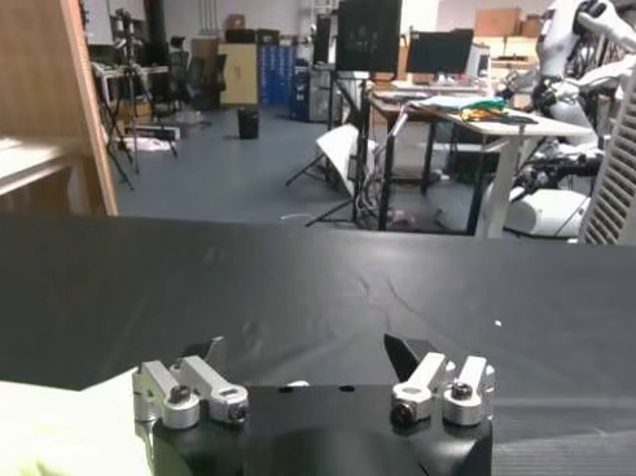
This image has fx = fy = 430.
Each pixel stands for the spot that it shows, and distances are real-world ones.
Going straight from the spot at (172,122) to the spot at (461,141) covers 3.50 metres.
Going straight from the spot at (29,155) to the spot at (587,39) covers 2.63 metres.
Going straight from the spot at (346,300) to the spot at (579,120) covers 2.37 metres.
